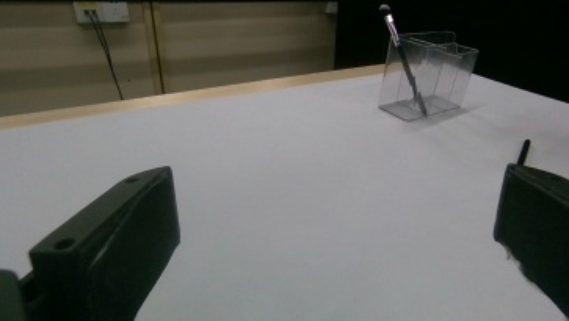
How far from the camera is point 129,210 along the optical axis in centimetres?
7.1

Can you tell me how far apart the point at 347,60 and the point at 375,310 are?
4.403 ft

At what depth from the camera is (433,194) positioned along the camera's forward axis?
1.005ft

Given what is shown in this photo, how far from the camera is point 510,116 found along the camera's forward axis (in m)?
0.478

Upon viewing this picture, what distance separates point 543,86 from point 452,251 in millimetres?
797

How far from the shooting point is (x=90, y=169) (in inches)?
12.52

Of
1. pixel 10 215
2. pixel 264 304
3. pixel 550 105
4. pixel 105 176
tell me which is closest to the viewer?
pixel 264 304

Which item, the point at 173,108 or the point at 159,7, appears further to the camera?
the point at 159,7

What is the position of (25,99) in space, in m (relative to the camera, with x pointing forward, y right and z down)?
(1.257, -0.923, -0.219)

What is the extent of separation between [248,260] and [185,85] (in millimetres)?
1469

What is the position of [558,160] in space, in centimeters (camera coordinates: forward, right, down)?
(37.3, 31.7, 0.0)

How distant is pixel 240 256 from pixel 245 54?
4.994ft

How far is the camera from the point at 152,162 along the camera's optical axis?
1.090 ft

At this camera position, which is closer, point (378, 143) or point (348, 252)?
point (348, 252)

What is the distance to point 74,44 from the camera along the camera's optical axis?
1.257 m

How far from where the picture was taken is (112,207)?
0.070 metres

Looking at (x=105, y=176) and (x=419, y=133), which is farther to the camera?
(x=419, y=133)

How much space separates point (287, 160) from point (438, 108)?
25.6 cm

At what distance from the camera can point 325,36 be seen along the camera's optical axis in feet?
6.000

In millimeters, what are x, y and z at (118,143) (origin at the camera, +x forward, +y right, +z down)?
(360, -171, -18)

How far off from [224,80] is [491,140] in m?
1.406

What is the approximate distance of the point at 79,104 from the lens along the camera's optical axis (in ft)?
4.450

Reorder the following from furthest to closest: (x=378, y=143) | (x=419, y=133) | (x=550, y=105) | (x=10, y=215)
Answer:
1. (x=550, y=105)
2. (x=419, y=133)
3. (x=378, y=143)
4. (x=10, y=215)
